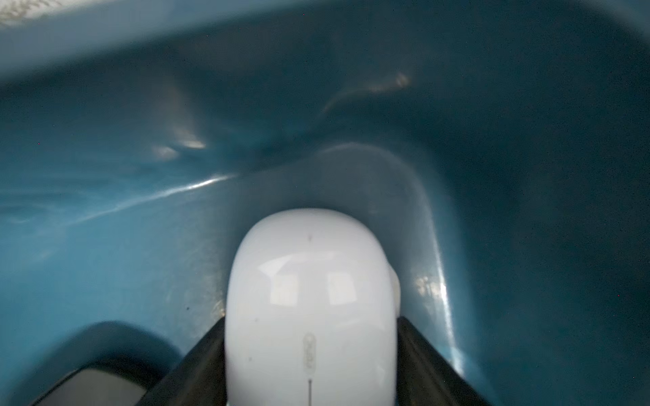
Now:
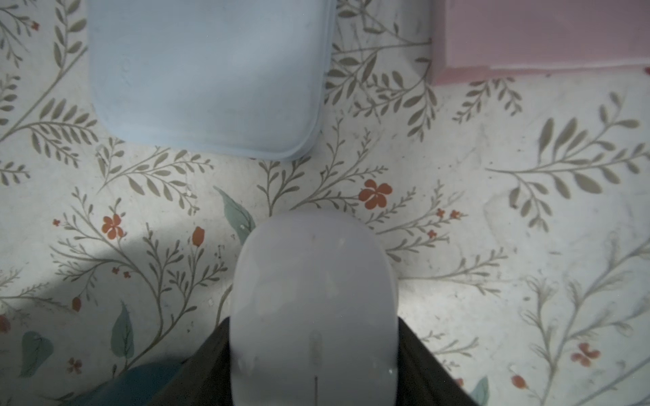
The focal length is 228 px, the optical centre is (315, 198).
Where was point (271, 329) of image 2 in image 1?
moved
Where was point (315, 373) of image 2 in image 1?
moved
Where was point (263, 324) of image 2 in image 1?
moved
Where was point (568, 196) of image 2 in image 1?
out of view
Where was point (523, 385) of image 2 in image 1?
out of view
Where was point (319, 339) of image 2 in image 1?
moved
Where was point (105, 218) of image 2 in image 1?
out of view
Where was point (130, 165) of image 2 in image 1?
out of view
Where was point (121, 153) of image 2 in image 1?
out of view
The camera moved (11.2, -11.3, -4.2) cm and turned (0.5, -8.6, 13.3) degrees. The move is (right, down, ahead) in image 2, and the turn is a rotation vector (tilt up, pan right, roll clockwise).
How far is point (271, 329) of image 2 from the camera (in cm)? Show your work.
Match in image 1: it moved, so can't triangulate
Estimated depth: about 7.1 cm
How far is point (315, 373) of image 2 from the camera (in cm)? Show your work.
Match in image 1: it moved, so can't triangulate
Estimated depth: about 7.0 cm
